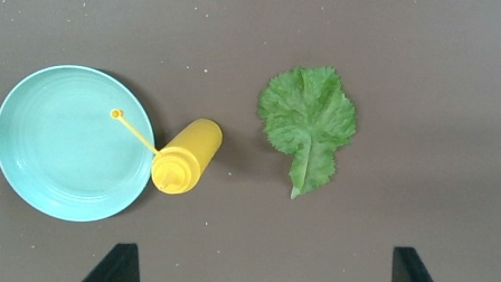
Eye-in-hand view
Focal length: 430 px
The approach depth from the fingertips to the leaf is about 37.7 centimeters.
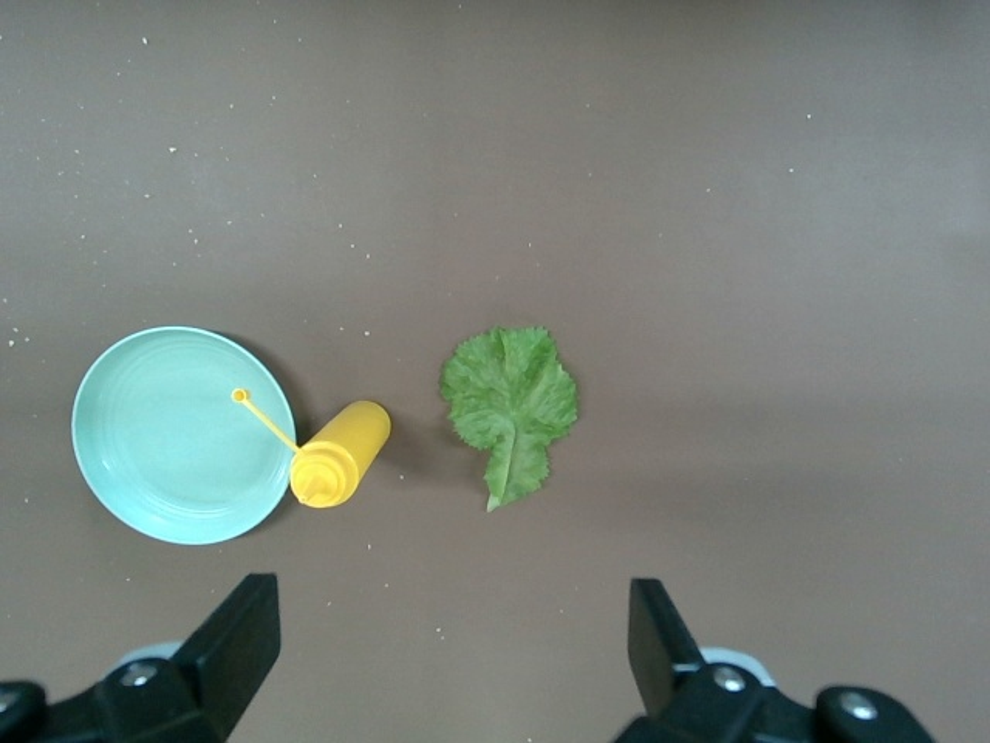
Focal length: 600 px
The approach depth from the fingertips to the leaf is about 37.1 centimeters.
